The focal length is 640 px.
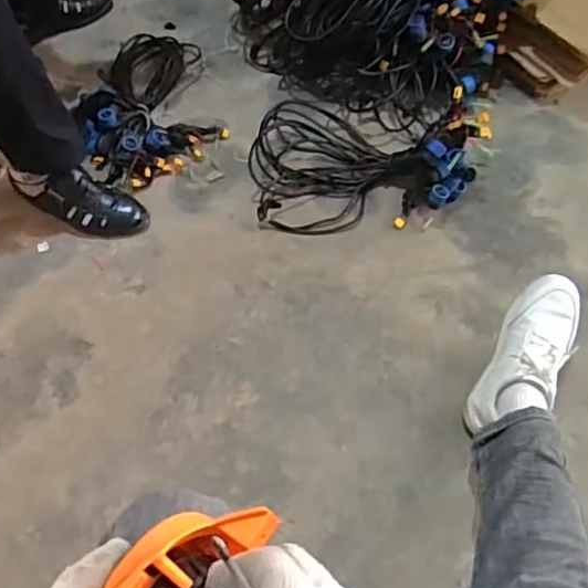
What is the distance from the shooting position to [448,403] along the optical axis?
97.3 centimetres

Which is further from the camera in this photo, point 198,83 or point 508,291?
point 198,83

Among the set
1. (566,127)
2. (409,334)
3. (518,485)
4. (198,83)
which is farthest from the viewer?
(198,83)

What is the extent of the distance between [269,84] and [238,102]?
0.075 meters

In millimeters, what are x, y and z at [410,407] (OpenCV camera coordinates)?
(176, 171, 975)

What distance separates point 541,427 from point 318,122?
0.693 m

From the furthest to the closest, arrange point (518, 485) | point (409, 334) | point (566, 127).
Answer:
point (566, 127) > point (409, 334) > point (518, 485)

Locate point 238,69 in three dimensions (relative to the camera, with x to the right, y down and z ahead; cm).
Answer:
(-11.8, -47.5, 135.5)

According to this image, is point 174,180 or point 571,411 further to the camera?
point 174,180

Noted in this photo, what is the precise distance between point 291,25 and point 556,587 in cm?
110.6

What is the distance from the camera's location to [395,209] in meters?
1.134

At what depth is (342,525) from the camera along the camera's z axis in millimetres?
901

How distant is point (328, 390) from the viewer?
995mm

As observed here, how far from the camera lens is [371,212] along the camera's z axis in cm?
114.3

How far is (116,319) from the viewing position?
107.3 centimetres

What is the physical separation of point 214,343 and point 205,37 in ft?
2.414

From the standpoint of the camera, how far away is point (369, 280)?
1082 millimetres

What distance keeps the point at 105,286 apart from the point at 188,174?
27.1 cm

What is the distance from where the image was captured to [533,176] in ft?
3.765

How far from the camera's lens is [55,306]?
1089 millimetres

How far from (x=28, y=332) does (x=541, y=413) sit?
799 mm

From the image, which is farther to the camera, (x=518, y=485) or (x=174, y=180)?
(x=174, y=180)

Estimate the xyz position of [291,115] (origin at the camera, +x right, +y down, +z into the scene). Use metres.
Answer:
(-0.005, -0.334, 1.203)
